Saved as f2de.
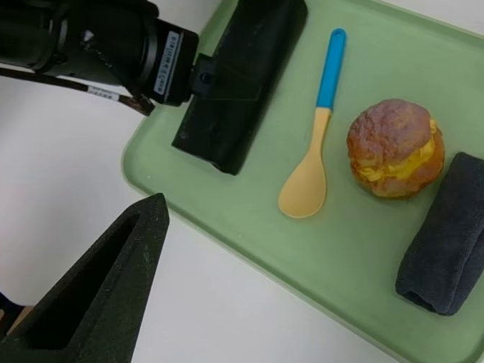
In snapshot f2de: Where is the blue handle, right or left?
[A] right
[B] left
[A] right
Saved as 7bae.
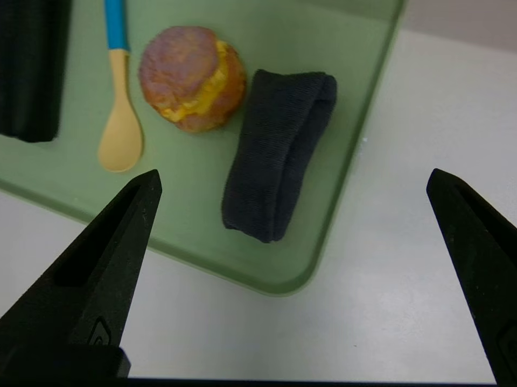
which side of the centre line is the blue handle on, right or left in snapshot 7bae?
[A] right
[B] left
[B] left
